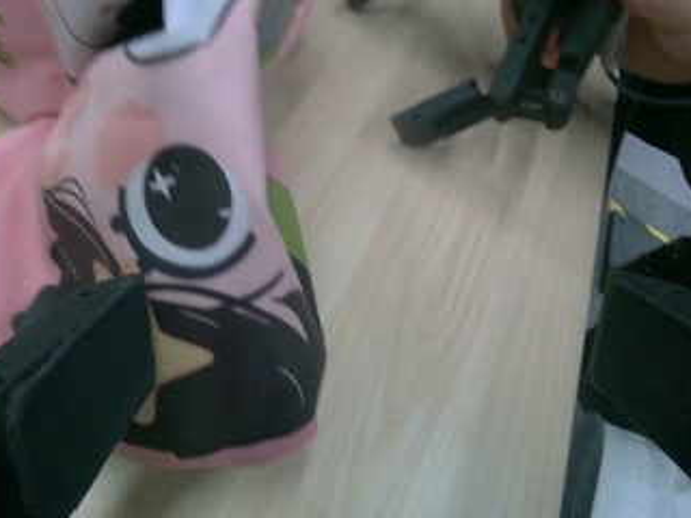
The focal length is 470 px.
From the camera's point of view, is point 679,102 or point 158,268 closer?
point 158,268

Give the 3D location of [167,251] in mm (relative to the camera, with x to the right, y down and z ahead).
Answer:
(-35, -1, 90)

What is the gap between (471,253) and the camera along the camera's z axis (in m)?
0.213

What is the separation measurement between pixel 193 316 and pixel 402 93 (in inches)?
7.43

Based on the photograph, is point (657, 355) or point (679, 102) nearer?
point (657, 355)

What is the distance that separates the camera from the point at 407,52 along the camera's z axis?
0.263 m

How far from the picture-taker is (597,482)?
0.253 meters

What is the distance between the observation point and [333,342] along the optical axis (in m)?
0.169

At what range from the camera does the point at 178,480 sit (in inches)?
5.18

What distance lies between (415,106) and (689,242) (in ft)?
0.860

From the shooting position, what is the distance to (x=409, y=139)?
217 millimetres

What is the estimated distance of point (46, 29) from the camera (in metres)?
0.126

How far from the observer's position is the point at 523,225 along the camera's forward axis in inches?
9.23

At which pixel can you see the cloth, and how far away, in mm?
(182,249), 90 mm

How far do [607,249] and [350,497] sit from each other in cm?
135.5

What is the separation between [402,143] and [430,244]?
0.055 m

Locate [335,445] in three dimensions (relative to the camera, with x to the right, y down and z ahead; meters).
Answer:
(-0.003, 0.061, 0.153)

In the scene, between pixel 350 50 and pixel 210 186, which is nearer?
pixel 210 186
